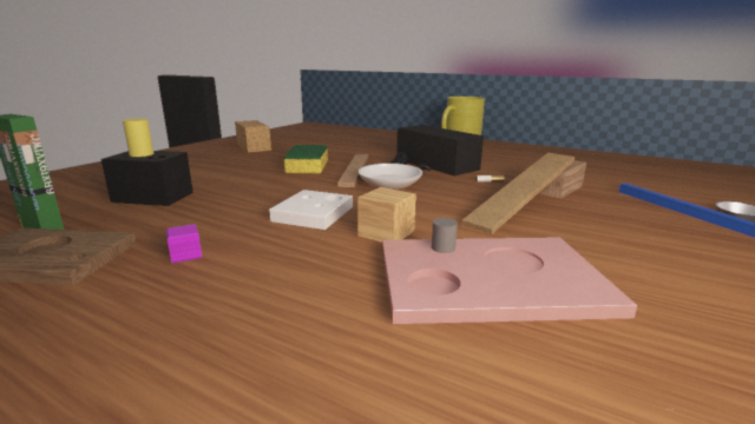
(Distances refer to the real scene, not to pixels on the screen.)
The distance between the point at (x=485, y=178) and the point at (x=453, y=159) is 6.5 cm.
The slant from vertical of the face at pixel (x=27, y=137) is 0 deg.
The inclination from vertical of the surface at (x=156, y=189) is 0 deg.
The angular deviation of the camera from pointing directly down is 70 deg.
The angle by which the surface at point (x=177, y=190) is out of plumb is 0 deg.
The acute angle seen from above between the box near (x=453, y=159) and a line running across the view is 52 deg.
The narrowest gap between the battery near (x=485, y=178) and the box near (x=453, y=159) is 4.1 cm.
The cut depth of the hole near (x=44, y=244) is 0.8 cm.
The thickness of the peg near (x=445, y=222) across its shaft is 2.4 cm.
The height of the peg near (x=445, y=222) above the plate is 2.8 cm.
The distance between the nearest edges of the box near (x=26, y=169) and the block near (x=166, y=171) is 8.6 cm.
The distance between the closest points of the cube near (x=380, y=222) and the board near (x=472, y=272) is 1.0 cm.
